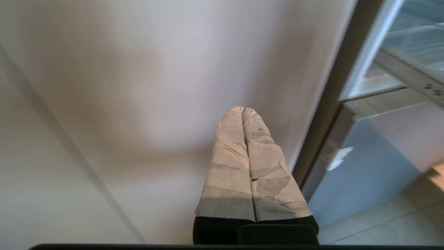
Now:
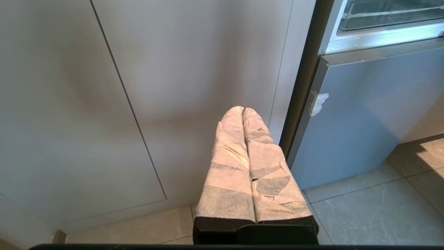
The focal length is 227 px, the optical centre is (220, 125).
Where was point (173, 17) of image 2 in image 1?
[143, 72]
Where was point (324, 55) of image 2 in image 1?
[348, 102]
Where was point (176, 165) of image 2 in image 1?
[162, 225]
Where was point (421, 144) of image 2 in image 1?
[436, 168]
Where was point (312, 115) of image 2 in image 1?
[330, 169]
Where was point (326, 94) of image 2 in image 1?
[350, 148]
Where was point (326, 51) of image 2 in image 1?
[350, 96]
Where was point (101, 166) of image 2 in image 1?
[63, 239]
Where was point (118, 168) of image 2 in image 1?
[87, 238]
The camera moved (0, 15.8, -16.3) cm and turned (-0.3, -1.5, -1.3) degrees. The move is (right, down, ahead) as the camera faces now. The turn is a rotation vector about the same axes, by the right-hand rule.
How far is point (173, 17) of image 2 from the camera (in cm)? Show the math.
Same point in image 1: (143, 72)
Lens distortion: small
Corrected for the turn = (143, 72) rotated by (0.3, 1.5, 1.3) degrees = (151, 70)
Disparity in y = 70 − 17 = 53 px
Pixels from centre = 70 − 125 = -55 px
Depth = (focal length × move down − pixels from centre × move ahead) / disparity = (227 × 15.8 − (-55) × (-16.3)) / 53 = (3586.6 − 896.5) / 53 = 2690.1 / 53 = 50.8 cm
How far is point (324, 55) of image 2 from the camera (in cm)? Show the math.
Same point in image 1: (348, 102)
Lens distortion: small
Corrected for the turn = (348, 102) rotated by (0.3, 1.5, 1.3) degrees = (357, 103)
Disparity in y = 103 − 55 = 48 px
Pixels from centre = 103 − 125 = -22 px
Depth = (focal length × move down − pixels from centre × move ahead) / disparity = (227 × 15.8 − (-22) × (-16.3)) / 48 = (3586.6 − 358.6) / 48 = 3228 / 48 = 67.2 cm
